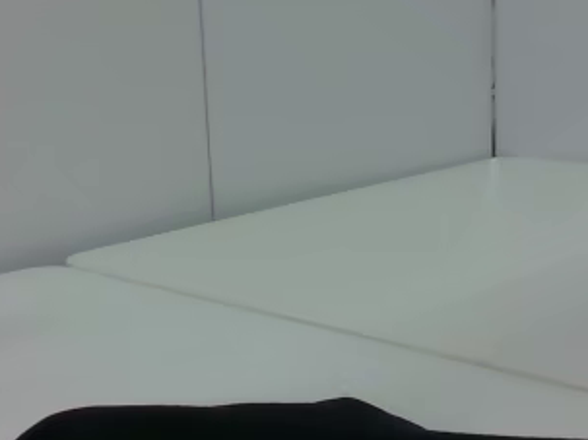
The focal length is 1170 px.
Order the surface at column 307, row 276 and the surface at column 443, row 37 by distance to the camera: which is closest?
Should be the surface at column 307, row 276.

Camera-to-surface at column 583, row 138 range?
Maybe 1.237m.

how far apart the surface at column 146, row 192 and the surface at column 340, row 371
0.424m

The surface at column 340, row 371 or the surface at column 383, row 196: which one is nearer the camera?
the surface at column 340, row 371

